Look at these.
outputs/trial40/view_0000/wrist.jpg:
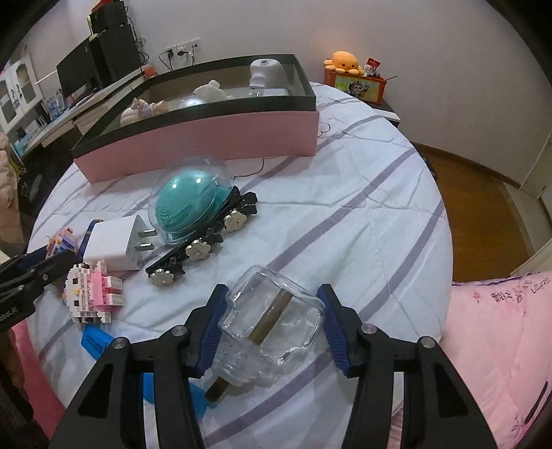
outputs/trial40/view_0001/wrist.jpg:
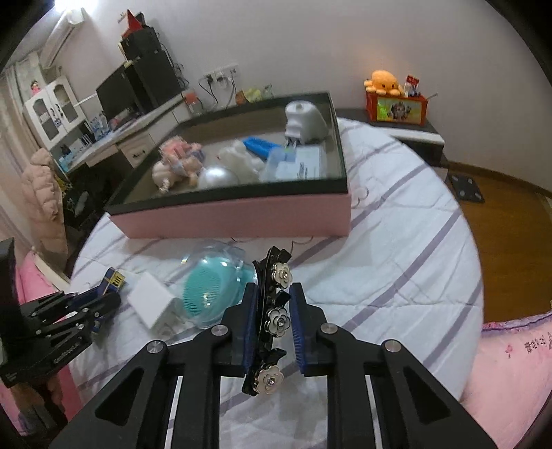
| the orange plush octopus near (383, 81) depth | 72.1 cm. |
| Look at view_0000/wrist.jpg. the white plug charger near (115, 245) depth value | 12.2 cm. |
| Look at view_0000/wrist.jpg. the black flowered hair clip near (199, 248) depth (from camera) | 12.9 cm. |
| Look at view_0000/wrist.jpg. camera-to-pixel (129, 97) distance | 23.7 cm. |
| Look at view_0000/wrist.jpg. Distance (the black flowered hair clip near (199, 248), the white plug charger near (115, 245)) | 6.8 cm. |
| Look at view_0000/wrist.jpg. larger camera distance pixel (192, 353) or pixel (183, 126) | Pixel (183, 126). |
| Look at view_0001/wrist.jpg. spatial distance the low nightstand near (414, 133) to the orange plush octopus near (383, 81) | 29.8 cm. |
